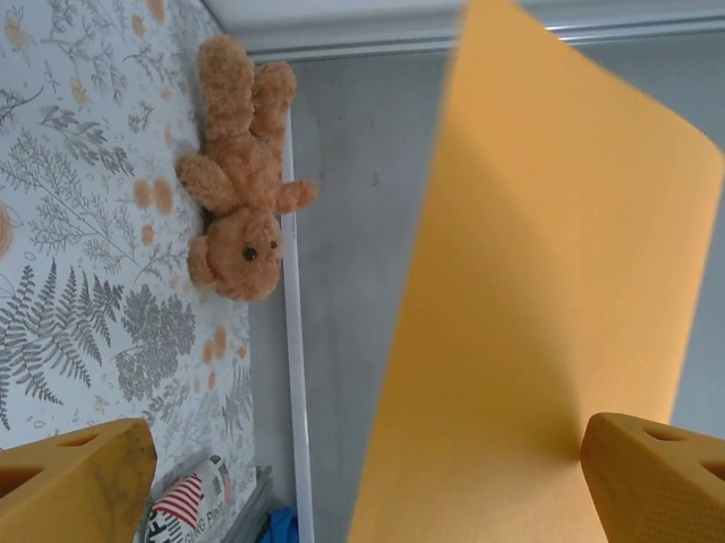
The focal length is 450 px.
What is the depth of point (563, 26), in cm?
72.3
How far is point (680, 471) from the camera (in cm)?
6.6
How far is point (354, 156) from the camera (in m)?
0.820
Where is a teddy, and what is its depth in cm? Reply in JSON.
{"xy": [235, 180], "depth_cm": 55.0}
